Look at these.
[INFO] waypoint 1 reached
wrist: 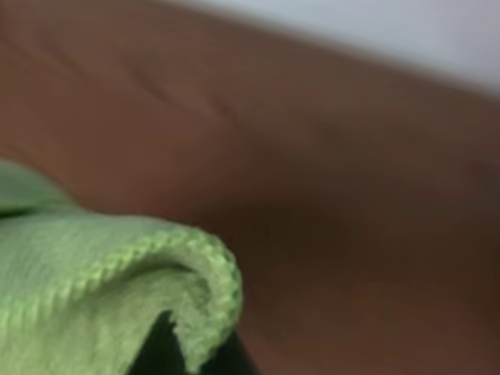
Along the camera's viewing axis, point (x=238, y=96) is 49 centimeters out.
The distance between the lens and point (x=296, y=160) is 46 centimeters.
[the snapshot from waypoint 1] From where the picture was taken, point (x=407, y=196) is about 45 centimeters away.
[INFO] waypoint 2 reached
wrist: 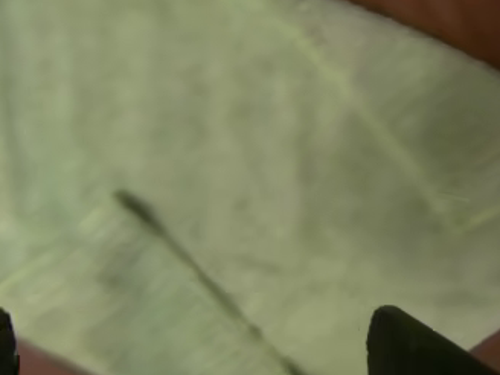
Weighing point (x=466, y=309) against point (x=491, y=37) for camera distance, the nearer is point (x=491, y=37).
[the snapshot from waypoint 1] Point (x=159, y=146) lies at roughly 46 centimeters from the camera.
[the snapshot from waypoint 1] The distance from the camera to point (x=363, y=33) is 51 centimeters.
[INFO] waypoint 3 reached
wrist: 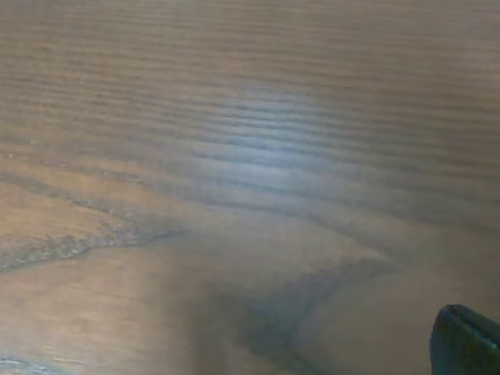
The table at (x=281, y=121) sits 21 centimeters from the camera.
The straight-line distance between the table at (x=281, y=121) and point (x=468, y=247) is 9 centimeters.
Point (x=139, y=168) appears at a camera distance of 20 centimeters.
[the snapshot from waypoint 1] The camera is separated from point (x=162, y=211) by 44 centimeters.
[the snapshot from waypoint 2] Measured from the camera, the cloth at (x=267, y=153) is 23 centimeters away.
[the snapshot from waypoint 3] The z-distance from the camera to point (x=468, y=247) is 19 centimeters.
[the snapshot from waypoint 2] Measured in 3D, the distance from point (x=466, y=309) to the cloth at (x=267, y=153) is 13 centimeters.
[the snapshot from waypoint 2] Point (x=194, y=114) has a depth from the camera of 23 centimeters.
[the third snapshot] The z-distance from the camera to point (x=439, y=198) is 20 centimeters.
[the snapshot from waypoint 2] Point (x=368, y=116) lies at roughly 23 centimeters from the camera.
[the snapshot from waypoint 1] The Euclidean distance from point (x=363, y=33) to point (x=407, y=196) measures 18 centimeters.
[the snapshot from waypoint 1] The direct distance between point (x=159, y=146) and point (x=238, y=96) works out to 9 centimeters.
